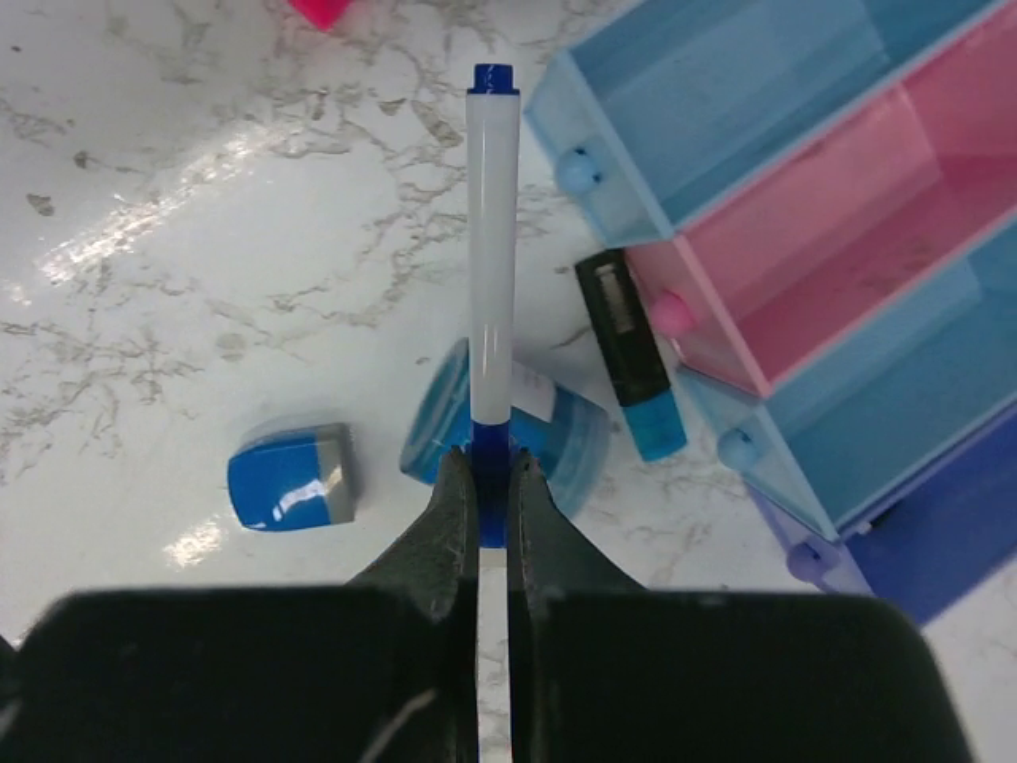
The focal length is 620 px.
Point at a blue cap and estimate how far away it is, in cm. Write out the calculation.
Position in the image: (655, 422)
Endpoints: (633, 436), (681, 419)
Apparent size = sqrt((681 - 633)^2 + (436 - 419)^2) = 51 px
Actual size: about 2.6 cm
Depth = focal length * actual size / apparent size = 620 * 2.6 / 51 = 31.6 cm
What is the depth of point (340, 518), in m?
0.281
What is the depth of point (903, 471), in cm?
26.7
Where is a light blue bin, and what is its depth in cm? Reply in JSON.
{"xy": [687, 96], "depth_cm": 28.5}
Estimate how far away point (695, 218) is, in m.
0.224
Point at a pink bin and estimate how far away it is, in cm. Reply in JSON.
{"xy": [782, 271], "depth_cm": 31.0}
